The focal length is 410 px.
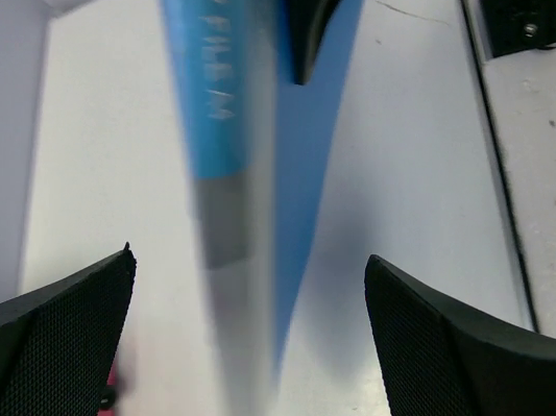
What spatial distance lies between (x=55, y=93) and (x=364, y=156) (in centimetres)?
57.6

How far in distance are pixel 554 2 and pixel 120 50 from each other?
0.604m

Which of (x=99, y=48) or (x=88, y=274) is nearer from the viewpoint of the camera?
(x=88, y=274)

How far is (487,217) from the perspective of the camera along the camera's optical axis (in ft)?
1.350

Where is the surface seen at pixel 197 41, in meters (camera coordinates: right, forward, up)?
(-0.024, 0.122, 0.050)

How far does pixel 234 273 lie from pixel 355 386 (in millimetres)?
313

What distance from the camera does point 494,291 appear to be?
394 millimetres

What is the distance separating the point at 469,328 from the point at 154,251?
521 mm

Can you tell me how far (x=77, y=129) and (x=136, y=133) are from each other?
13.2 centimetres

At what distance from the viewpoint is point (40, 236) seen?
0.652 m

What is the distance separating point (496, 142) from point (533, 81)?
0.069 m

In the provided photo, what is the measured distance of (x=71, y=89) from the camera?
27.68 inches

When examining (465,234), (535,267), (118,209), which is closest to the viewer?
(535,267)

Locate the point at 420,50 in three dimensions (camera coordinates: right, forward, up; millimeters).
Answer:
(165, 477, 182)

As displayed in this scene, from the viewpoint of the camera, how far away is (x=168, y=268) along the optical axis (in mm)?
543

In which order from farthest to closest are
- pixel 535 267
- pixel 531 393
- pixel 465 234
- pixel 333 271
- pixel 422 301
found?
1. pixel 333 271
2. pixel 465 234
3. pixel 535 267
4. pixel 422 301
5. pixel 531 393

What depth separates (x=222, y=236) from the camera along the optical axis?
0.160 metres

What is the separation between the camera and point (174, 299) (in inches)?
20.82

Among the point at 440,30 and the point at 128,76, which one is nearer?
the point at 440,30

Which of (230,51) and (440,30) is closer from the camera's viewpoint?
(230,51)

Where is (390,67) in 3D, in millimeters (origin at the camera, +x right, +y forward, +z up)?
(133, 487, 166)

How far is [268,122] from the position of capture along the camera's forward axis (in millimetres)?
167

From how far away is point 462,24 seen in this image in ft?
1.527
